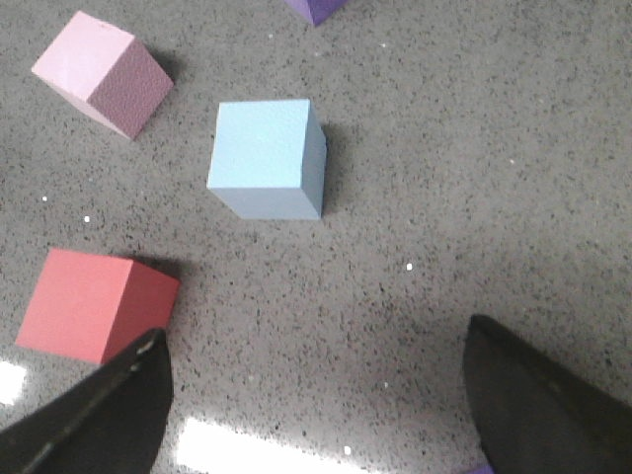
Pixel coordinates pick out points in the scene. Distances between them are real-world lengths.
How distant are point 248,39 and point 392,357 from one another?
0.914 feet

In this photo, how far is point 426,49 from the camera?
1.203 ft

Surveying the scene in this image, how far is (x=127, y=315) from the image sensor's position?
0.959 ft

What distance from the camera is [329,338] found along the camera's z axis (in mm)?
312

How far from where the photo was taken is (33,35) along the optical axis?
1.514 feet

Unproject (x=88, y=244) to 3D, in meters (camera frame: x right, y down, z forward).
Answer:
(-0.171, 0.014, 0.373)

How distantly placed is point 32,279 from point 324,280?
22.7cm

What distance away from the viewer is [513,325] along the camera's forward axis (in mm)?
292

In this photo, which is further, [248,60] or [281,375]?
[248,60]

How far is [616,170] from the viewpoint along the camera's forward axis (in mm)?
309

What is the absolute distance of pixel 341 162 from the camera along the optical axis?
1.150ft

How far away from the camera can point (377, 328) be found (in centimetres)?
30.7

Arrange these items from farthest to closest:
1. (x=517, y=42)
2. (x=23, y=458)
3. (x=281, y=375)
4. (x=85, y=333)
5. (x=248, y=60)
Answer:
1. (x=248, y=60)
2. (x=517, y=42)
3. (x=281, y=375)
4. (x=85, y=333)
5. (x=23, y=458)

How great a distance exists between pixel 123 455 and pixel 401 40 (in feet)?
1.155

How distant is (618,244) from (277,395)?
0.227 meters

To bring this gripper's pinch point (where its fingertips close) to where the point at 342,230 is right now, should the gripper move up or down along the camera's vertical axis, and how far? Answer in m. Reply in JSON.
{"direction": "up", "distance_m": 0.029}

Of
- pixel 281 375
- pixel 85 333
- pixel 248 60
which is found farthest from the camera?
pixel 248 60

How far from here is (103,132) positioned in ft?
1.329

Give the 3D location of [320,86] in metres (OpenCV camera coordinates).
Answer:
(0.006, -0.107, 0.376)

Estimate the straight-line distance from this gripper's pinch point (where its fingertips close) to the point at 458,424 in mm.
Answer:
200

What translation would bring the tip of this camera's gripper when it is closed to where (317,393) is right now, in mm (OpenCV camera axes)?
(0, 72, 186)

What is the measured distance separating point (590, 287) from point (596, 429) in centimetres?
25.3

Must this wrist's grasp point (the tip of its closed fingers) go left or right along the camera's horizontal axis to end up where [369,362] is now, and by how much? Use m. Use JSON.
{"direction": "right", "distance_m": 0.032}

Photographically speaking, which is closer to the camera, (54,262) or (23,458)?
(23,458)

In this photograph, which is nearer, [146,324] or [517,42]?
[146,324]

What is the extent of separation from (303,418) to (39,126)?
1.080 feet

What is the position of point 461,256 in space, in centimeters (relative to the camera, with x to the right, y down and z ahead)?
(9.5, 2.0, 31.1)
